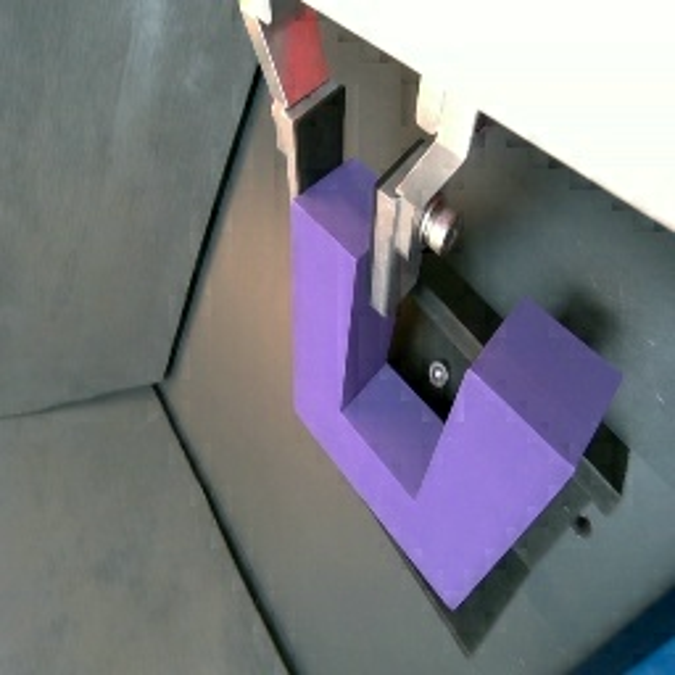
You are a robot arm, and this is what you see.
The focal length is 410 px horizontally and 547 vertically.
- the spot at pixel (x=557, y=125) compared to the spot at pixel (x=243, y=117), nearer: spot at pixel (x=557, y=125)
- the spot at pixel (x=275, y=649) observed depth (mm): 292
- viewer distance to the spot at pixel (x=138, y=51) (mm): 272
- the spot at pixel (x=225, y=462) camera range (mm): 330
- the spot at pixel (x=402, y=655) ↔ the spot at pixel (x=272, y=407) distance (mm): 142
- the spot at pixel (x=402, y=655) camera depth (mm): 235
